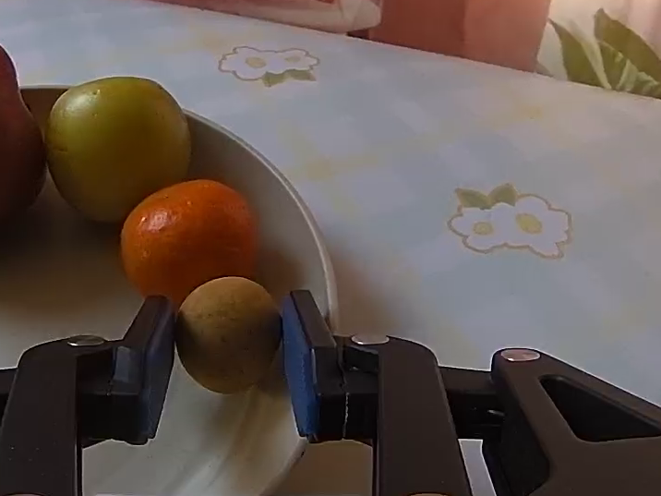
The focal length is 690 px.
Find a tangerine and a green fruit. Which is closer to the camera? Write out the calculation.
Tangerine: pixel (190, 234), depth: about 17.7 cm
Green fruit: pixel (118, 133), depth: about 20.0 cm
Depths: 17.7 < 20.0
Answer: tangerine
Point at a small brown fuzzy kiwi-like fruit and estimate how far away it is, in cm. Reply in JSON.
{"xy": [231, 317], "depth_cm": 13.1}
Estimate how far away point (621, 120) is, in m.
0.281
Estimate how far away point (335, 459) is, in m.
0.158
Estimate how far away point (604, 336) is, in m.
0.183
